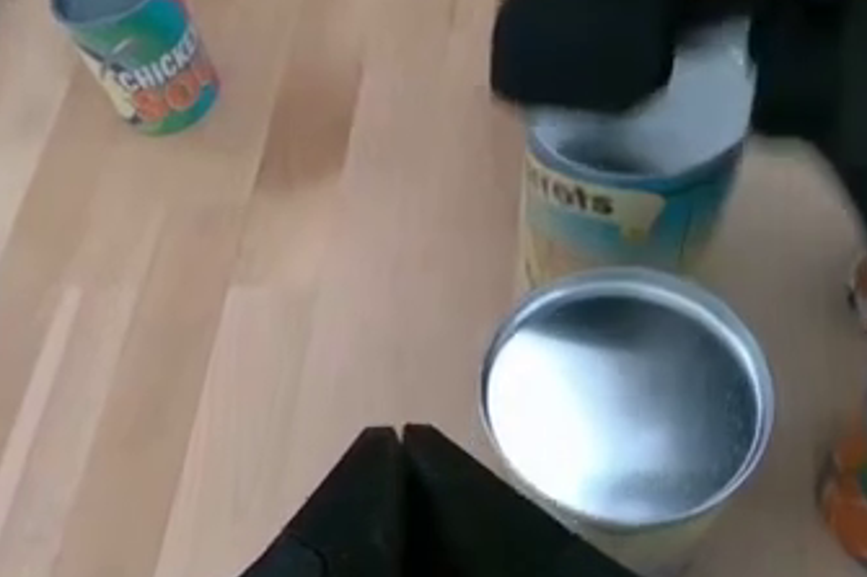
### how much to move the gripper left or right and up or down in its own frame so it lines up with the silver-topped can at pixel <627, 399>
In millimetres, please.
right 66 mm and down 35 mm

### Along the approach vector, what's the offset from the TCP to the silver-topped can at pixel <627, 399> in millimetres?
88 mm

